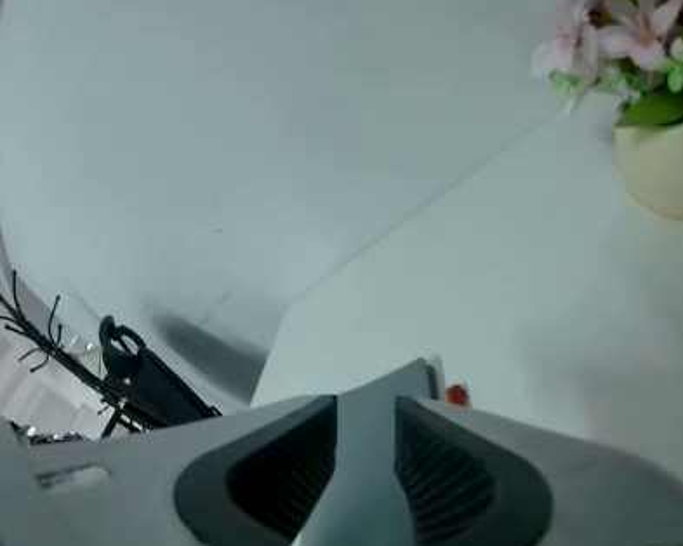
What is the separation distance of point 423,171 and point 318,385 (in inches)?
15.59

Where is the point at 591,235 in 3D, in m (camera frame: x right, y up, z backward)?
(0.228, 0.032, -0.178)

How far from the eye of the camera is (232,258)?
64.8cm

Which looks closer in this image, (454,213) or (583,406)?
(583,406)

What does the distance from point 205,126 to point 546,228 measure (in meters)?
0.591

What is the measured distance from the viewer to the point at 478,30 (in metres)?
0.275

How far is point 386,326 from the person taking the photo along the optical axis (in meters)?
0.340

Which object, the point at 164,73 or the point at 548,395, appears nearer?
the point at 548,395

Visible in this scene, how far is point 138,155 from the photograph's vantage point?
0.516 m

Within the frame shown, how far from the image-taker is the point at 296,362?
18.51 inches

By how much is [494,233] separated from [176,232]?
0.718 metres

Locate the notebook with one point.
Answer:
(358, 515)

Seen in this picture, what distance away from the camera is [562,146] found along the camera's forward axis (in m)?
0.266

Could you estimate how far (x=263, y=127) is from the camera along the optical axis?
0.439 metres

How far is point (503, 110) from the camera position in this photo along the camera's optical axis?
0.340 m

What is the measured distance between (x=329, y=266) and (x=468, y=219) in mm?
339

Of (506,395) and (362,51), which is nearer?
(506,395)

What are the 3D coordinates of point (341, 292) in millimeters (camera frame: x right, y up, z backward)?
(0, -39, -506)
